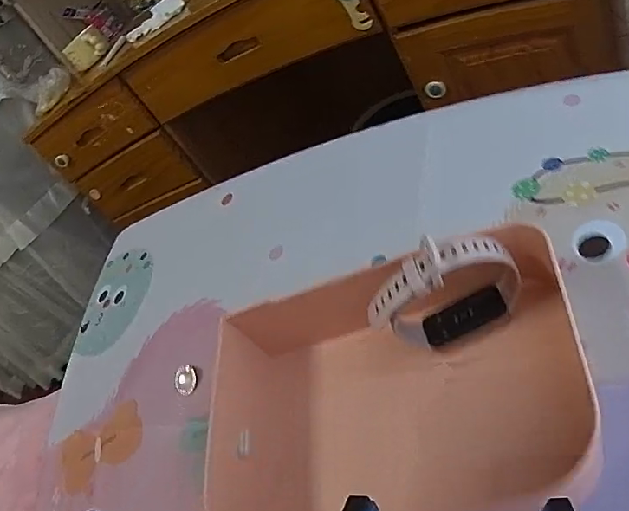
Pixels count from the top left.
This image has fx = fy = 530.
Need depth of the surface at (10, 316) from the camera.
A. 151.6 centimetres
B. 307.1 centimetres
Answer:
A. 151.6 centimetres
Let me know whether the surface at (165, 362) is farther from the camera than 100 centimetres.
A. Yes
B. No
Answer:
B. No
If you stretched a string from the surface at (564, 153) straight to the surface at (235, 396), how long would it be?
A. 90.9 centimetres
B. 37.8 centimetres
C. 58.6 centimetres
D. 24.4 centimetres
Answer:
D. 24.4 centimetres
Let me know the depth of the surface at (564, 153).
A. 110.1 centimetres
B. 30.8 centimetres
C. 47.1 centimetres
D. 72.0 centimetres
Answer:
B. 30.8 centimetres
